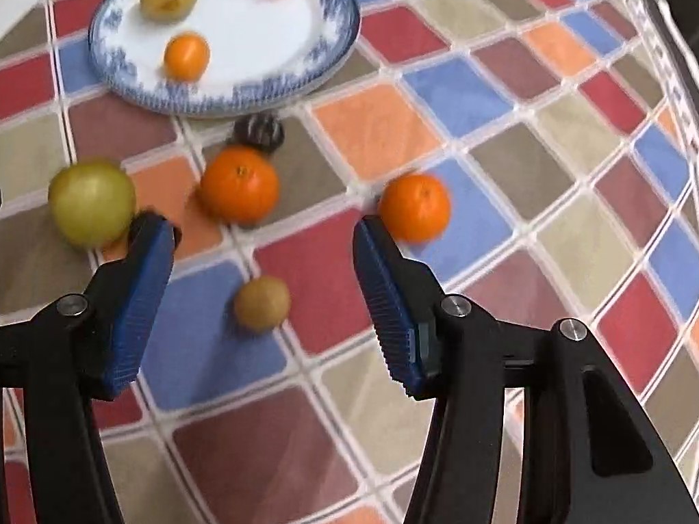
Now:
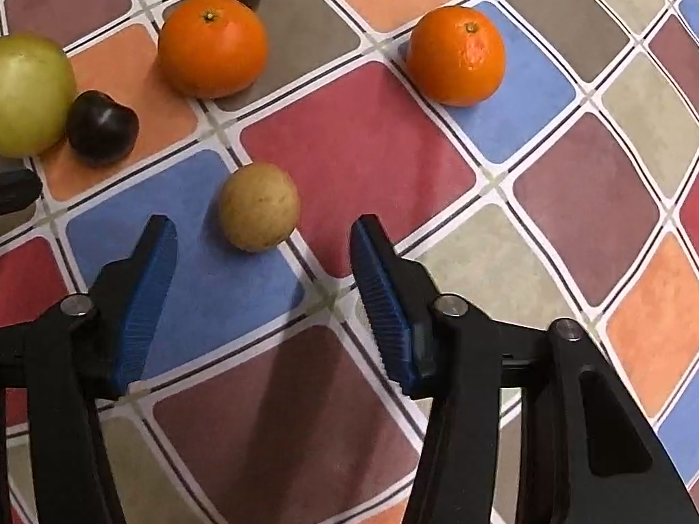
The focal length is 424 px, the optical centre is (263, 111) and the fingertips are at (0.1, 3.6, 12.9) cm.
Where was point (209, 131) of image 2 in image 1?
[231, 246]
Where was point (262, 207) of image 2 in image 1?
[264, 302]
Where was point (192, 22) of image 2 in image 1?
[226, 172]
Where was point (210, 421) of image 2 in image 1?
[212, 445]
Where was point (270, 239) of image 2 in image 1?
[268, 324]
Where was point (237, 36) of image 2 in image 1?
[258, 186]
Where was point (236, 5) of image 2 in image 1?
[259, 161]
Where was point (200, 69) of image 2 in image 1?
[229, 205]
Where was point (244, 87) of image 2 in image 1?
[259, 219]
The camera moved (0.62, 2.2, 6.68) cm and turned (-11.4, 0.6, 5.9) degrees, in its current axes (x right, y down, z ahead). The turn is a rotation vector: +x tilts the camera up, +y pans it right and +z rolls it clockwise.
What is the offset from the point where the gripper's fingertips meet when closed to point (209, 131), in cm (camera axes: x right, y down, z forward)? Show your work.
In image 1: (231, 246)
Lens distortion: too large to triangulate
Depth by eye ≈ 16.1 cm
Right of the camera = (x - centre x) × depth / focal length = (209 - 263) × 16.1 / 424 = -2.1 cm
Down from the camera = (y - centre y) × depth / focal length = (131 - 111) × 16.1 / 424 = 0.8 cm
From the fingertips = (right, down, depth) - fingertips = (-2.1, 0.8, 16.1) - (0.1, 3.6, 12.9) = (-2.2, -2.8, 3.2) cm
Between the fingers? no
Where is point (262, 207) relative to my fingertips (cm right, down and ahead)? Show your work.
In image 1: (264, 302)
Lens distortion: too large to triangulate
Depth by eye ≈ 12.3 cm
Right of the camera = (x - centre x) × depth / focal length = (262 - 263) × 12.3 / 424 = 0.0 cm
Down from the camera = (y - centre y) × depth / focal length = (207 - 111) × 12.3 / 424 = 2.8 cm
From the fingertips = (right, down, depth) - fingertips = (0.0, 2.8, 12.3) - (0.1, 3.6, 12.9) = (-0.1, -0.8, -0.6) cm
Between the fingers? yes
